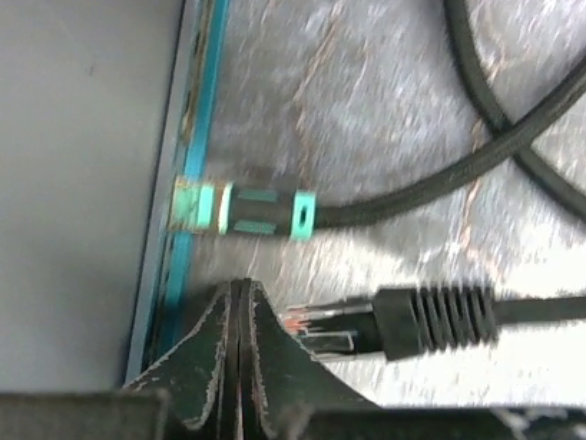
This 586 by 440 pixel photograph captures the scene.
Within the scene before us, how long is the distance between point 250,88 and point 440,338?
8.6 cm

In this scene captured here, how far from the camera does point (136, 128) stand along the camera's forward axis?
0.158 metres

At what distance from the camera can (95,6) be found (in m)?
0.156

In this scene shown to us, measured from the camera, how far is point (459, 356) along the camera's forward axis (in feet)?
0.515

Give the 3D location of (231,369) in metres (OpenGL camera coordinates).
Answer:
(-0.010, -0.025, -0.094)

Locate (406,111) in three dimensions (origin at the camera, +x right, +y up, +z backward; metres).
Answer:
(0.031, 0.030, -0.160)

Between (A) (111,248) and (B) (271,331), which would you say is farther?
(A) (111,248)

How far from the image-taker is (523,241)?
0.160 m

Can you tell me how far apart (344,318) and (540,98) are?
0.272ft

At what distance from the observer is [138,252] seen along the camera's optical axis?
0.156 m

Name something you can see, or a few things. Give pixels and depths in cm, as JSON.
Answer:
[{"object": "loose plug", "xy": [347, 323], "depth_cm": 15.2}]

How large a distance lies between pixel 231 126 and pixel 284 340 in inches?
2.89

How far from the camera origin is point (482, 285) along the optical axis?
158mm

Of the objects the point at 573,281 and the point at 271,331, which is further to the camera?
the point at 573,281

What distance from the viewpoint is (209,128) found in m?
0.157

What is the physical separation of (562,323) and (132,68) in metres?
0.139

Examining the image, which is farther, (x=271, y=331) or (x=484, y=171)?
(x=484, y=171)

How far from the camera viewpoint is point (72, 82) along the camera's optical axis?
6.12 inches
